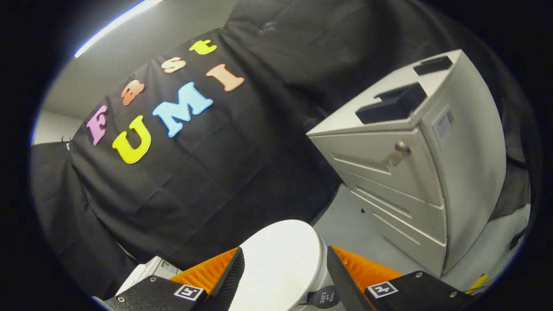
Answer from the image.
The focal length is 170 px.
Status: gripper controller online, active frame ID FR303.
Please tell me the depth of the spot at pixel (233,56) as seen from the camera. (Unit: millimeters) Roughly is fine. 1129
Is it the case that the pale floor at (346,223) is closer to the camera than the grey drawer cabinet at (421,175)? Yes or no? No
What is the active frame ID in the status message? The active frame ID is FR303.
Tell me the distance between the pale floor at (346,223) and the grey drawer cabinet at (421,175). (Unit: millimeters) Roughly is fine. 838
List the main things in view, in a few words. Colourful letters, black cloth, drawer cabinet, gripper fingers, round white object
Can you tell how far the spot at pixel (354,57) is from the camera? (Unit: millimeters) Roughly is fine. 688
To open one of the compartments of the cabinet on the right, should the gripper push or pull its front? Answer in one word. Pull
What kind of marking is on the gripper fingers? Black and white square tags
